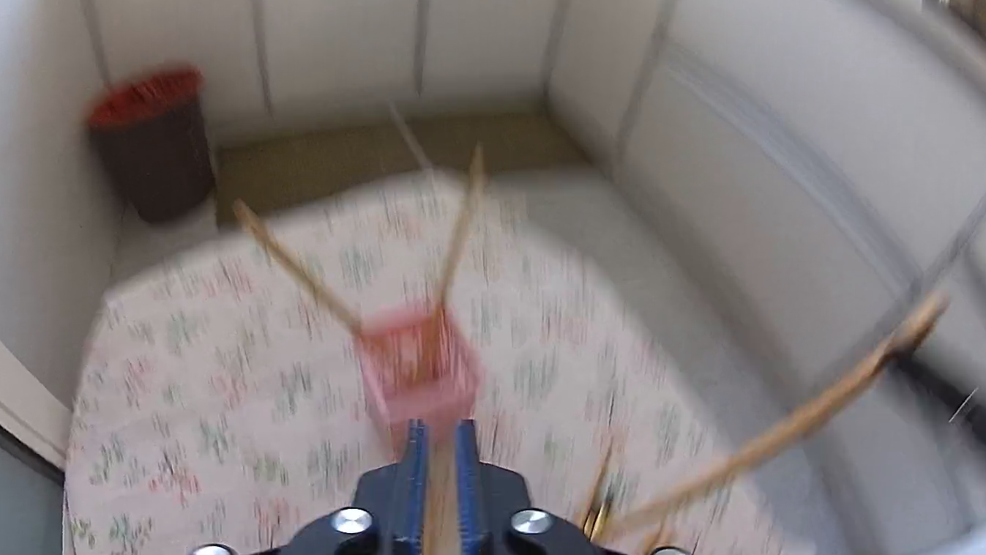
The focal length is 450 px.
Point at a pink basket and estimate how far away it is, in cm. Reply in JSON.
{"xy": [446, 395], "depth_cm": 28.7}
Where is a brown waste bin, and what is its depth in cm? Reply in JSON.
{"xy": [146, 127], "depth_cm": 65.1}
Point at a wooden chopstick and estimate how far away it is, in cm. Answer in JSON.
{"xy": [333, 302], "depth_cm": 43.6}
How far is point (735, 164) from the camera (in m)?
0.711
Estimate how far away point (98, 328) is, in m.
0.395
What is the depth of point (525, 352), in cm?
43.0
